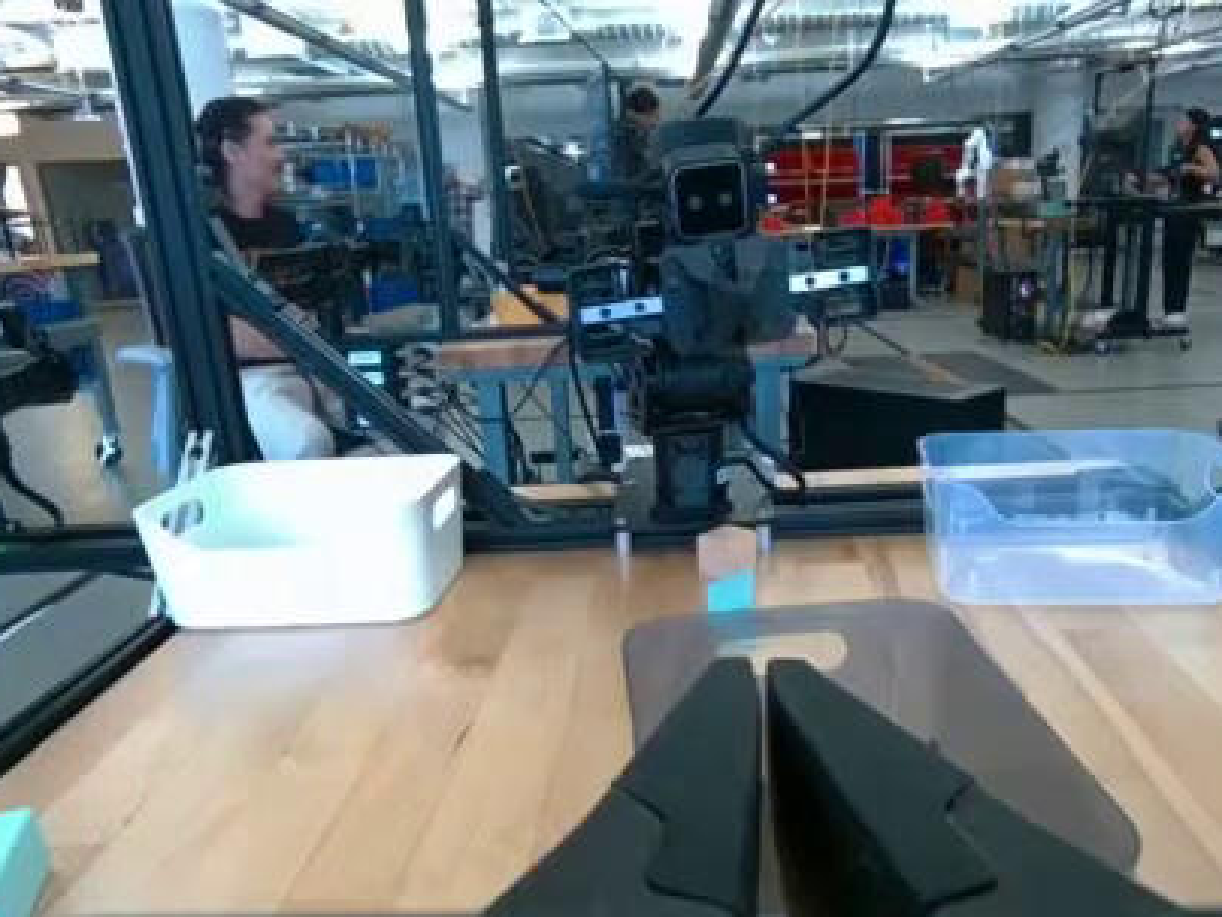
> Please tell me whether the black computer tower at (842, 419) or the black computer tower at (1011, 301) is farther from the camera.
The black computer tower at (1011, 301)
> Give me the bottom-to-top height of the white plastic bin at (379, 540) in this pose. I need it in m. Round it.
0.08 m
